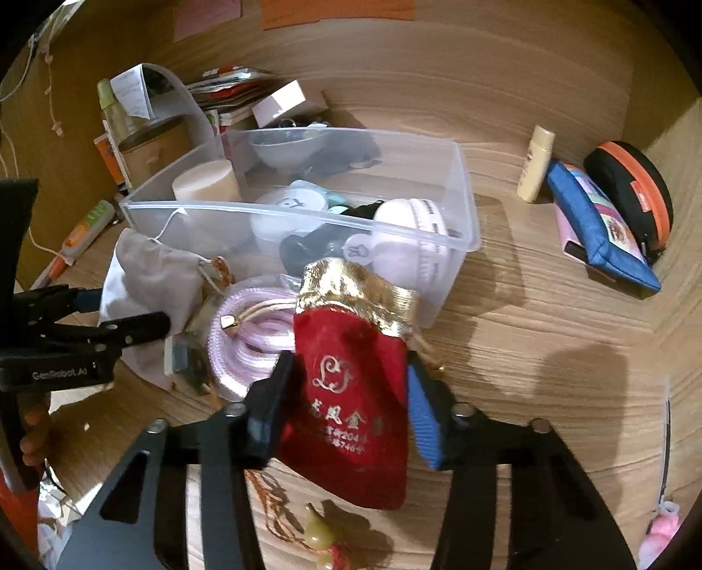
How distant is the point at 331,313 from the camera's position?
0.368ft

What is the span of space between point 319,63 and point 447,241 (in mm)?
329

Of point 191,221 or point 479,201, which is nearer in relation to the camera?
point 191,221

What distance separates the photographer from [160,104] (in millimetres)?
223

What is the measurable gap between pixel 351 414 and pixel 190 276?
0.444 ft

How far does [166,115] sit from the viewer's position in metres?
0.242

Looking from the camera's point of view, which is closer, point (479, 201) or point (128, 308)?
point (128, 308)

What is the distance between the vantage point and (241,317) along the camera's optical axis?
146 millimetres

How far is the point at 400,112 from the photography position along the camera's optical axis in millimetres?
293

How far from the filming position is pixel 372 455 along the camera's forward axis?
0.086 metres

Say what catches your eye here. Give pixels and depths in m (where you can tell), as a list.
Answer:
- coiled pink strap [250, 347]: 0.141 m
- cream bottle [535, 162]: 0.235 m
- red velvet pouch [351, 395]: 0.095 m
- black-and-orange case [636, 193]
- blue pouch [601, 233]
- beaded charm [320, 535]

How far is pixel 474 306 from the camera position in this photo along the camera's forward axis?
0.579ft

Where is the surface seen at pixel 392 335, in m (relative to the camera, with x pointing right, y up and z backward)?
(0.020, -0.019, -0.114)

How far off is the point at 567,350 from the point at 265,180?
1.140 feet

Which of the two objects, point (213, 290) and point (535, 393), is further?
point (213, 290)

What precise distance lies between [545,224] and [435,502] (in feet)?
0.986

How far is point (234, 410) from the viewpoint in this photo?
7.5cm

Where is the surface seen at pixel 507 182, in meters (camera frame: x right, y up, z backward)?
(0.227, 0.154, -0.311)
